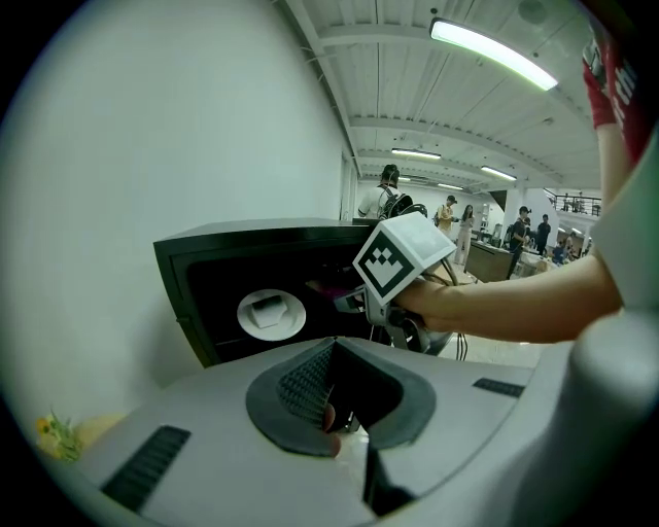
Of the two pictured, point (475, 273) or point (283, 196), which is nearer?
point (283, 196)

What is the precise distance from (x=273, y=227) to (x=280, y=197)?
1.01 metres

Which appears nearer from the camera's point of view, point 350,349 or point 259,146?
point 350,349

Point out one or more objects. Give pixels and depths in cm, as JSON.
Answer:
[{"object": "plate", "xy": [270, 312], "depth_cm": 27.3}]

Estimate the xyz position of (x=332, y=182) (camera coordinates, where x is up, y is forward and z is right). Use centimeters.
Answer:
(126.6, 228.3, 0.9)

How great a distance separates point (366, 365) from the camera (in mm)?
72

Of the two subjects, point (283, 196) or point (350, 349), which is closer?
point (350, 349)

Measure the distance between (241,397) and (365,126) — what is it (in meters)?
3.54

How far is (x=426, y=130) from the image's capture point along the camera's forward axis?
82.65 inches

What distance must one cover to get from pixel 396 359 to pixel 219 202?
0.82 m

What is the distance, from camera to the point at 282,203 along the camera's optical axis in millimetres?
1104

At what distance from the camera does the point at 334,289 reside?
1.120ft

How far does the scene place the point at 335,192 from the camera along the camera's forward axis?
2.54 metres

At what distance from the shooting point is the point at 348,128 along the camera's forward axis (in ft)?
7.96

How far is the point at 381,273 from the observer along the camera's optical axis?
0.15 m

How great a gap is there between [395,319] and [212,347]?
0.27 m

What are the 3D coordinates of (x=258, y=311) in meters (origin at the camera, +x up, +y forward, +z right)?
(-0.090, 0.266, -0.134)

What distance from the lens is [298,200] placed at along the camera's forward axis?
1.33 meters
